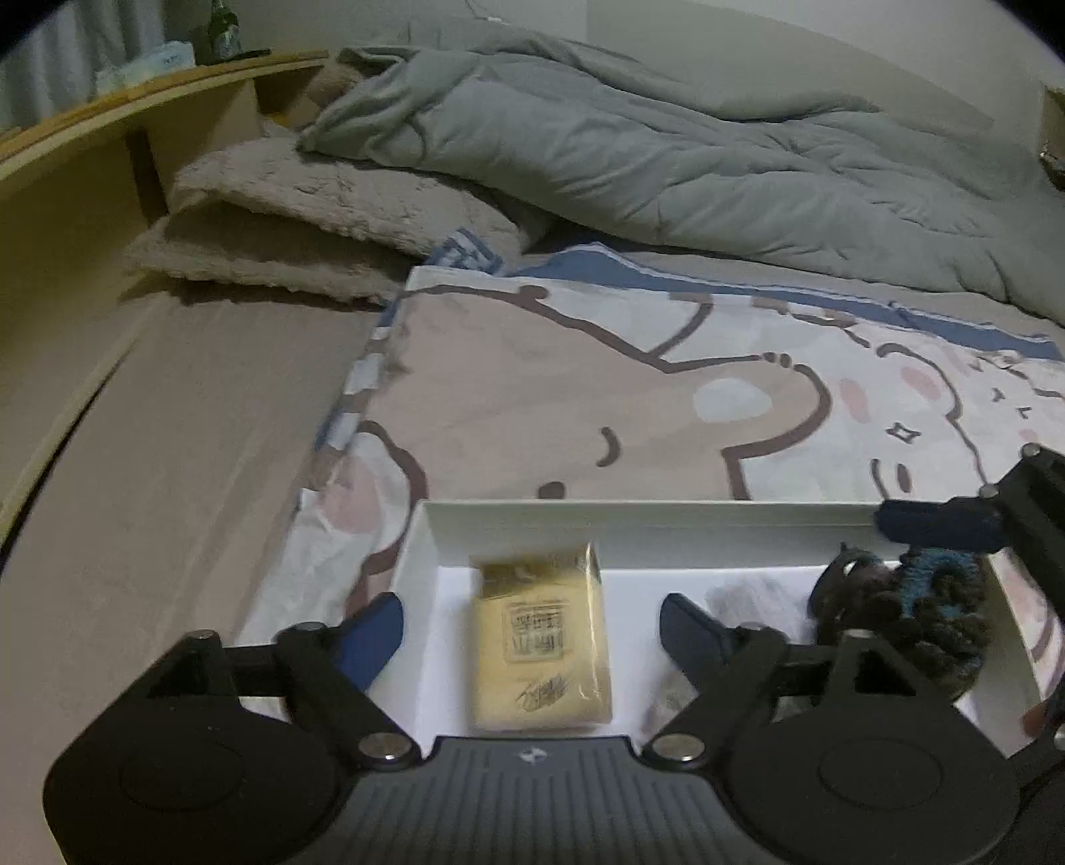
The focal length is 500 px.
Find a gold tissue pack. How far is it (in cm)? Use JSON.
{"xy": [538, 611], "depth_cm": 21.3}
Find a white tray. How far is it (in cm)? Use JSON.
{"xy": [656, 547], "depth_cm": 24.3}
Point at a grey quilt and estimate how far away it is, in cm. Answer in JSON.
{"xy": [823, 184], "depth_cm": 51.8}
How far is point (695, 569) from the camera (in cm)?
25.1
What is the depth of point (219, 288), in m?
0.490
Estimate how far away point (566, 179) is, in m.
0.465
